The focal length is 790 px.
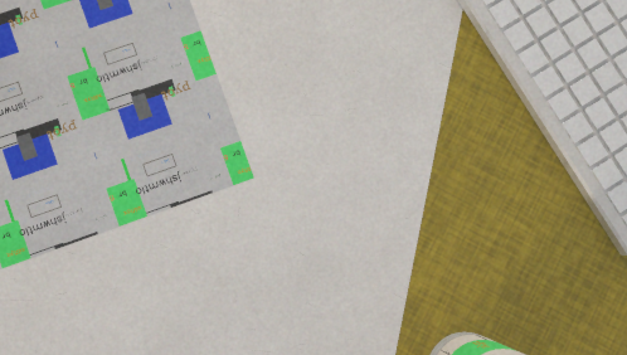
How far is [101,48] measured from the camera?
541 mm

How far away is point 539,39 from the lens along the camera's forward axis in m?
0.559

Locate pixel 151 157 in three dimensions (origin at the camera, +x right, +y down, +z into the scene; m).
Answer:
(-0.112, -0.014, 0.539)

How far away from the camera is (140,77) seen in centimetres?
54.2

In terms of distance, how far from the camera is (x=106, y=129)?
53.7 centimetres

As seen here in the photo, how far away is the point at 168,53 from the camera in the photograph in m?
0.545

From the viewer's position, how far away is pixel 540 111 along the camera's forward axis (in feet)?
1.824

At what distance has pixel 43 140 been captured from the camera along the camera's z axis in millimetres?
532

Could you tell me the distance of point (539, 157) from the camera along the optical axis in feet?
1.865

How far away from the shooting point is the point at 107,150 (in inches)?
21.12
